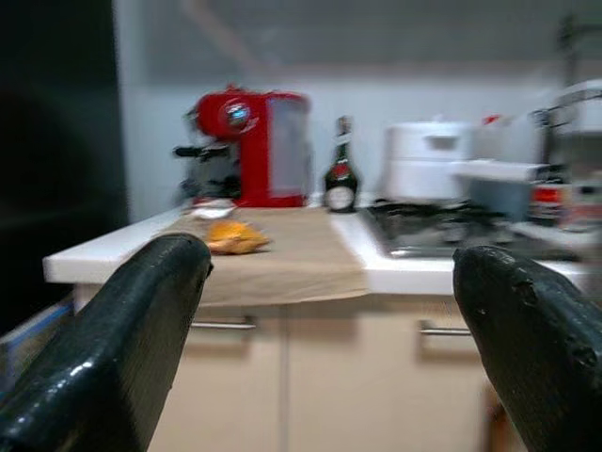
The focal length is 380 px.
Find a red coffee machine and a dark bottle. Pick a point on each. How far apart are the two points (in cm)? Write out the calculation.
Red coffee machine: pixel (260, 126), depth ≈ 81.5 cm
Dark bottle: pixel (341, 181), depth ≈ 91.5 cm
Offset in the image plane ≈ 21.5 cm
Depth offset = 91.5 - 81.5 = 10.0 cm
Distance = √(offset in the image plane² + depth offset²) = √(21.5² + 10.0²) = 23.7 cm
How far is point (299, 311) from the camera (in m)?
0.516
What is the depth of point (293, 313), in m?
0.517
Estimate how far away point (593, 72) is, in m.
0.918
